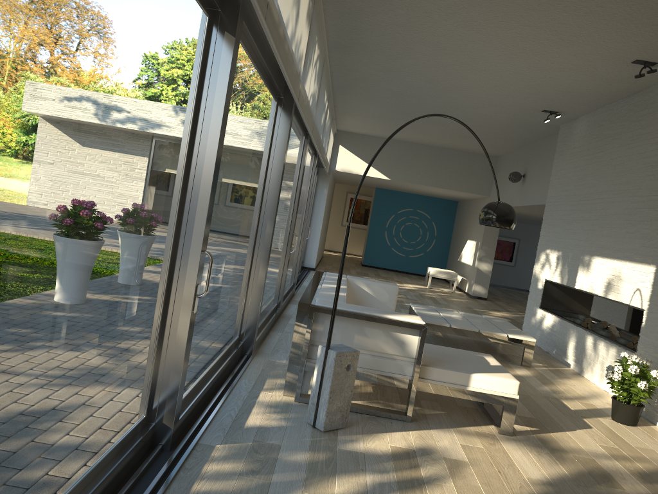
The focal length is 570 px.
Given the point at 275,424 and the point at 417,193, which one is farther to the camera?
the point at 417,193

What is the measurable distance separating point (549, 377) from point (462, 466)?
3.02m

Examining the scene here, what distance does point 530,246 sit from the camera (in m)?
16.6

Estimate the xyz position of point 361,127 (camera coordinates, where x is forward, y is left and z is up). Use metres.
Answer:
(11.21, -0.64, 2.21)

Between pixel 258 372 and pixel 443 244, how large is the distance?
39.3 ft

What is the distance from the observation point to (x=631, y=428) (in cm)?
445

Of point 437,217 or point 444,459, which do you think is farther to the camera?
point 437,217

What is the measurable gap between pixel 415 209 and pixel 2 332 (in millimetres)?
14581

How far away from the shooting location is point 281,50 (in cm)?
333

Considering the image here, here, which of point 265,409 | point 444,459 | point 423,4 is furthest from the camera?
point 423,4

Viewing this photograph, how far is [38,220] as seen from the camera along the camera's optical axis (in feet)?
4.87

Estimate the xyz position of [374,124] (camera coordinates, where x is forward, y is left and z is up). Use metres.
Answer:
(10.67, -0.85, 2.15)

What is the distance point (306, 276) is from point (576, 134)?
540 cm

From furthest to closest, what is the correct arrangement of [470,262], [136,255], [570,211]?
[470,262], [570,211], [136,255]

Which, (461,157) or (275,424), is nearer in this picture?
(275,424)

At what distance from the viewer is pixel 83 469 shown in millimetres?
2076

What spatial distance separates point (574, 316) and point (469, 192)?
4.91m

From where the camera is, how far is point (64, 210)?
63.4 inches

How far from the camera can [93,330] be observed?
195 cm

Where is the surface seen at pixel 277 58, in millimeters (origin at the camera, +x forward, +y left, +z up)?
(3234, 290, 1029)

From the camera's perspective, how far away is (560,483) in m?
3.15

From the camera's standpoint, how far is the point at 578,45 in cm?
494

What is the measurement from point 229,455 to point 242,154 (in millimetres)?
1748
